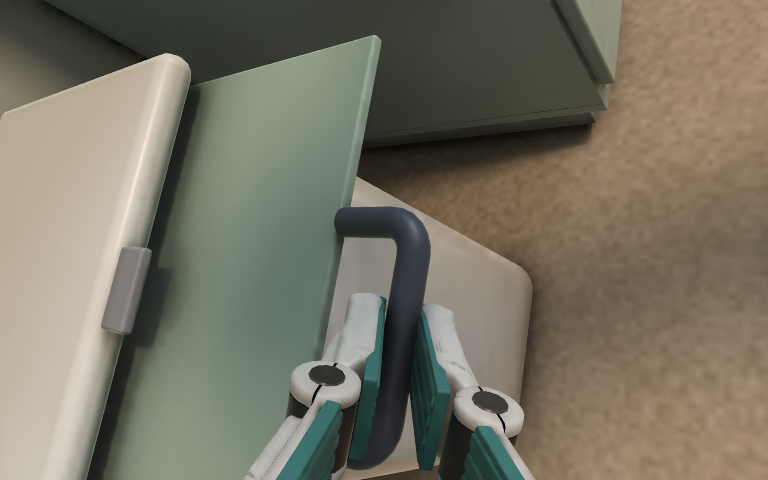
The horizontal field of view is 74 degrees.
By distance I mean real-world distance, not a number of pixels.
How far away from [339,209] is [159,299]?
0.122 metres

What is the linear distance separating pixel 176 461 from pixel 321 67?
0.184 meters

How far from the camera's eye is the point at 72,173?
0.951 feet

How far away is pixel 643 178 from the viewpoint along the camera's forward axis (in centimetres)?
62.4

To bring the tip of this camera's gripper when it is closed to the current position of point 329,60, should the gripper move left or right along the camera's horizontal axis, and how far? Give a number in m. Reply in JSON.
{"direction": "left", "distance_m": 0.028}

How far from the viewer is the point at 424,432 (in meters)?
0.130

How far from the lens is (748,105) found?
0.577 meters

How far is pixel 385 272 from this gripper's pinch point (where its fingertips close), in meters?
0.242

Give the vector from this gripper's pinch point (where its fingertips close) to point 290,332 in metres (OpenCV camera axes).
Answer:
(-0.041, -0.001, 0.031)

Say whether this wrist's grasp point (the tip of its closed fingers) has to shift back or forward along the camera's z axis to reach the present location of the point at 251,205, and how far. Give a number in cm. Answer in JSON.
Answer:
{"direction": "forward", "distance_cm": 6.6}

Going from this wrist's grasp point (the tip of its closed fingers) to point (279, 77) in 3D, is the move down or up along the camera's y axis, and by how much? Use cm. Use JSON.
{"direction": "up", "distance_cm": 11.5}

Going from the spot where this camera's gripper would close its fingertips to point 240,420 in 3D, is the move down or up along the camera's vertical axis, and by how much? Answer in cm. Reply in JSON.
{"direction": "down", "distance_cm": 3.5}

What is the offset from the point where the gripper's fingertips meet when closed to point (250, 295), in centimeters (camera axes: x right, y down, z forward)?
(-6.1, -1.3, 5.0)

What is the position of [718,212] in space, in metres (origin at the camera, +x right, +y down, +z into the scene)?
(0.373, -0.031, 0.568)

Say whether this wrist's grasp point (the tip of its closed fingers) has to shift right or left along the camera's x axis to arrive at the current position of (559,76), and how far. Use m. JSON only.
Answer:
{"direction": "right", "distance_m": 0.184}

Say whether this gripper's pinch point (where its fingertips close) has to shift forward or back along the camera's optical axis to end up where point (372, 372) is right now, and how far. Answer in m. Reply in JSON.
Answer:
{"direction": "back", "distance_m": 0.040}

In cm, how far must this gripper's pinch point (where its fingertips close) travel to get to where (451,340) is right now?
2.2

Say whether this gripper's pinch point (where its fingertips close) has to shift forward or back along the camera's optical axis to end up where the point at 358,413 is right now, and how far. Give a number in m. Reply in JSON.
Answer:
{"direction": "back", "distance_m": 0.040}

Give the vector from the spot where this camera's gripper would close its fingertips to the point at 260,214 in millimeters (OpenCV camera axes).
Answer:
(-60, -48, 60)

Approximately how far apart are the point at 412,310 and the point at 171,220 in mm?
164
